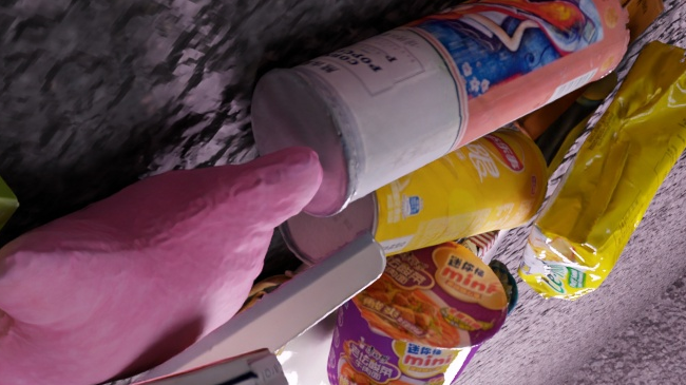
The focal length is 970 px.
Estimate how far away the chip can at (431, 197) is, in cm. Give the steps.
Edge pixels: (304, 263), (545, 161)
True span across the line of sight ≈ 16.3 cm
Apparent span = sqrt((545 - 304)^2 + (263 - 161)^2) = 262 px
Depth = focal length * true span / apparent span = 970 * 16.3 / 262 = 60.3 cm
